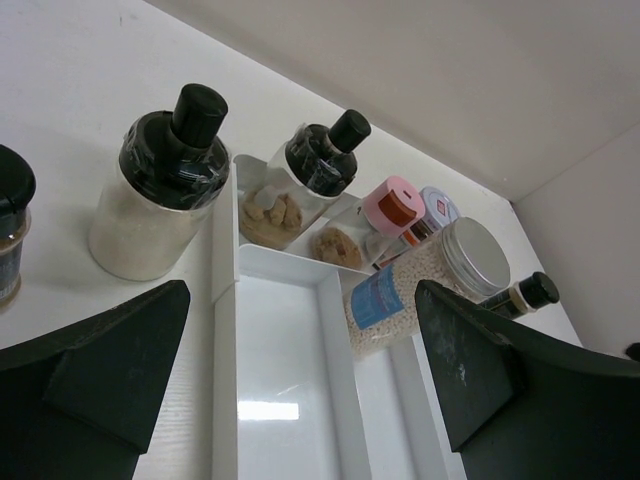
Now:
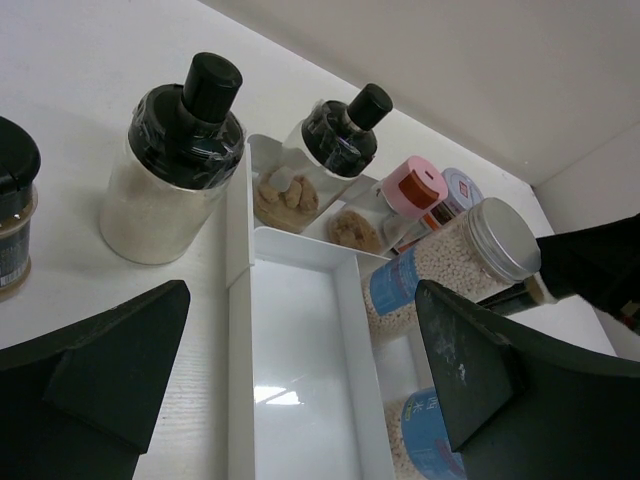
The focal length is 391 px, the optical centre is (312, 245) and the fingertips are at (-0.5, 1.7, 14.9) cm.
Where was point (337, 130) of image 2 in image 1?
[319, 152]
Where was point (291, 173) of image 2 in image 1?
[275, 192]
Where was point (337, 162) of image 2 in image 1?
[319, 183]
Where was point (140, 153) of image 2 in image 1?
[130, 176]
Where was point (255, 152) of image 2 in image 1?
[241, 171]
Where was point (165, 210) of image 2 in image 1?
[153, 229]
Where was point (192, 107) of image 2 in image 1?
[180, 134]
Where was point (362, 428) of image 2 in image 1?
[343, 441]
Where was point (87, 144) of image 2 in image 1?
[77, 164]
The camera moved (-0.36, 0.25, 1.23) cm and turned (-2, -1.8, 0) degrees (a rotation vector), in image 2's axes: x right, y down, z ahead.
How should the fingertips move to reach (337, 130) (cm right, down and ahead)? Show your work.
Match in image 1: (319, 152)
Lens distortion: small
Corrected for the turn = (319, 152) rotated by (2, 1.8, 0) degrees = (331, 137)
Parallax in y = 137 − 130 = 7 px, too small to triangulate
Estimated depth ≈ 27.7 cm
Right of the camera = (x − centre x) × depth ÷ focal length = (337 − 312) × 27.7 ÷ 391 = 1.8 cm
Down from the camera = (y − centre y) × depth ÷ focal length = (130 − 245) × 27.7 ÷ 391 = -8.1 cm
From the fingertips = (right, down, depth) − fingertips = (1.8, -8.1, 27.7) − (-0.5, 1.7, 14.9) = (2.3, -9.8, 12.8) cm
Between the fingers? no
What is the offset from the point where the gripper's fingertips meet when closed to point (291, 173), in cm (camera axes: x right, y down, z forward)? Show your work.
Match in image 1: (275, 192)
Lens distortion: small
Corrected for the turn = (275, 192) rotated by (2, 1.8, 0) degrees = (287, 178)
Parallax in y = 178 − 173 = 5 px, too small to triangulate
Estimated depth ≈ 30.5 cm
Right of the camera = (x − centre x) × depth ÷ focal length = (291 − 312) × 30.5 ÷ 391 = -1.6 cm
Down from the camera = (y − centre y) × depth ÷ focal length = (173 − 245) × 30.5 ÷ 391 = -5.6 cm
From the fingertips = (right, down, depth) − fingertips = (-1.6, -5.6, 30.5) − (-0.5, 1.7, 14.9) = (-1.1, -7.3, 15.6) cm
Between the fingers? no
